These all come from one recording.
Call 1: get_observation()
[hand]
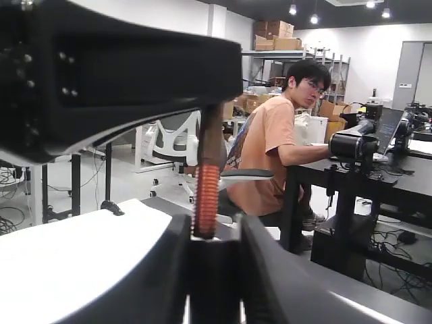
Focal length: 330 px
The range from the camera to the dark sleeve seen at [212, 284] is 9.9 centimetres.
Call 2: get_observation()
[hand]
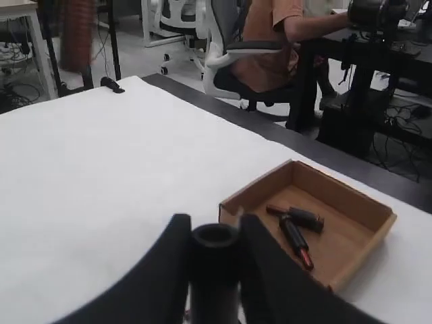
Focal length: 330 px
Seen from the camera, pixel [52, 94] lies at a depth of 190.1 centimetres.
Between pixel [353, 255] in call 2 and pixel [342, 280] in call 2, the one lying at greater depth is pixel [353, 255] in call 2.
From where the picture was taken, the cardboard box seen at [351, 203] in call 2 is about 44.1 centimetres away.
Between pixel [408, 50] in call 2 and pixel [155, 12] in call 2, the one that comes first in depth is pixel [408, 50] in call 2.
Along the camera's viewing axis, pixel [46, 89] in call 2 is 185.9 centimetres out.
